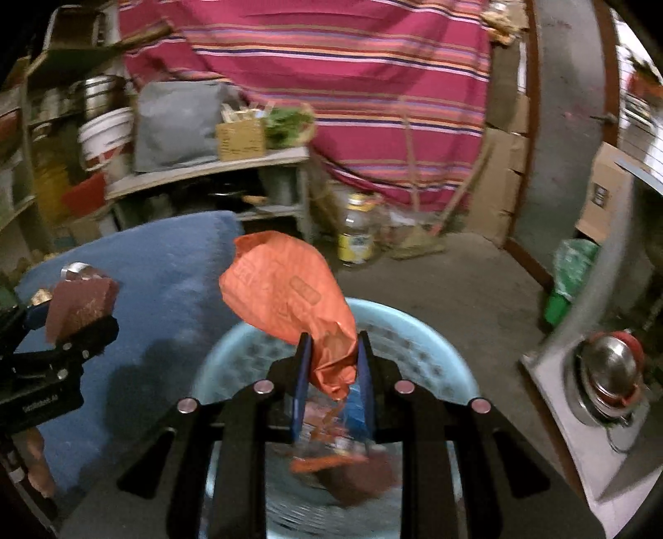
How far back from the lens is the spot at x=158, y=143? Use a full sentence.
The spot at x=158, y=143 lies at roughly 69.9 cm from the camera.
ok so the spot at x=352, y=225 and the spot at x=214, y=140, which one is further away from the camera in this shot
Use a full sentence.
Given the spot at x=352, y=225 and the spot at x=214, y=140, the farther one from the lens is the spot at x=352, y=225.
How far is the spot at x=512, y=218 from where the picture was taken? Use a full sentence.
In camera coordinates, the spot at x=512, y=218 has a depth of 120.3 cm.
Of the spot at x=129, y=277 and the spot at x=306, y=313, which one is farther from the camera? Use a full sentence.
In this photo, of the spot at x=306, y=313 and the spot at x=129, y=277, the more distant one is the spot at x=129, y=277.
